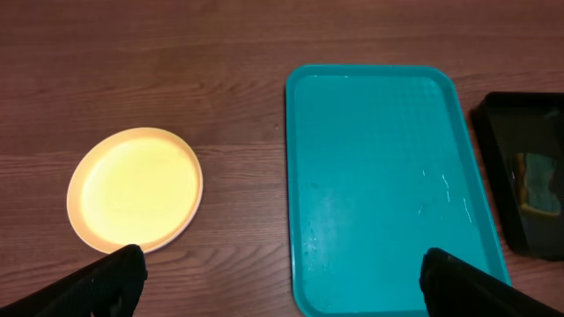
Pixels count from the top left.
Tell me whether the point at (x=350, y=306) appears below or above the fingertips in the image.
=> Below
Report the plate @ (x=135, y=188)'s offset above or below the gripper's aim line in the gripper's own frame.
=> Down: 0.151 m
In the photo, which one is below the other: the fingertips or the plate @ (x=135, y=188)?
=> The fingertips
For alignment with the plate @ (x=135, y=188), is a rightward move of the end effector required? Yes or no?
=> No
